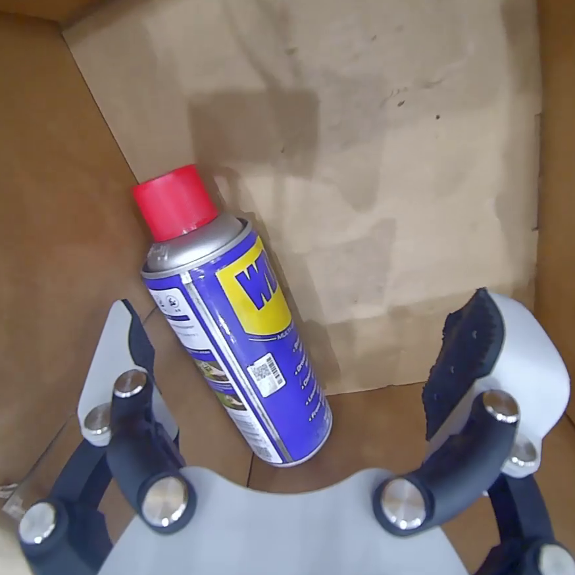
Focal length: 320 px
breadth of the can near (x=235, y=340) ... 5.9 centimeters
